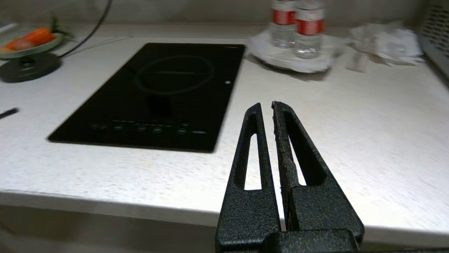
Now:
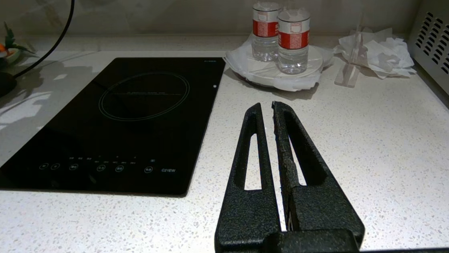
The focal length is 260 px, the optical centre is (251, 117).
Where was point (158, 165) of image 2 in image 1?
[189, 128]
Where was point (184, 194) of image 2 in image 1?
[212, 151]
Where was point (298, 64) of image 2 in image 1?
[313, 50]
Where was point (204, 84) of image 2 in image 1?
[227, 67]
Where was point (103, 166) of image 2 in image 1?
[143, 127]
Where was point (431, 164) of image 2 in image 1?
[430, 136]
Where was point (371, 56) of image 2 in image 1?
[380, 44]
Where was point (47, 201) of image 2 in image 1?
[98, 152]
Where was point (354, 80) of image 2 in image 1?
[364, 66]
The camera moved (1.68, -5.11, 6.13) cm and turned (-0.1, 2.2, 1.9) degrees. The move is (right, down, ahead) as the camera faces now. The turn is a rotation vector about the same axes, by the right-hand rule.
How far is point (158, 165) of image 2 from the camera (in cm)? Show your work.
Same point in image 1: (189, 128)
Lens distortion: small
Corrected for the turn = (189, 128) rotated by (0.1, -2.2, -1.9) degrees = (179, 130)
Shift in y = 130 - 165 = -35 px
Pixels from centre = 130 - 117 = 13 px
Depth = (focal length × move down - pixels from centre × move ahead) / shift = (260 × (-5.11) - 13 × 6.13) / (-35) = (-1328.6 - 79.69) / (-35) = -1408.29 / (-35) = 40.2 cm
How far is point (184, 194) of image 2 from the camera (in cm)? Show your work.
Same point in image 1: (212, 151)
Lens distortion: small
Corrected for the turn = (212, 151) rotated by (0.1, -2.2, -1.9) degrees = (203, 152)
Shift in y = 152 - 194 = -42 px
Pixels from centre = 152 - 117 = 35 px
Depth = (focal length × move down - pixels from centre × move ahead) / shift = (260 × (-5.11) - 35 × 6.13) / (-42) = (-1328.6 - 214.55) / (-42) = -1543.15 / (-42) = 36.7 cm
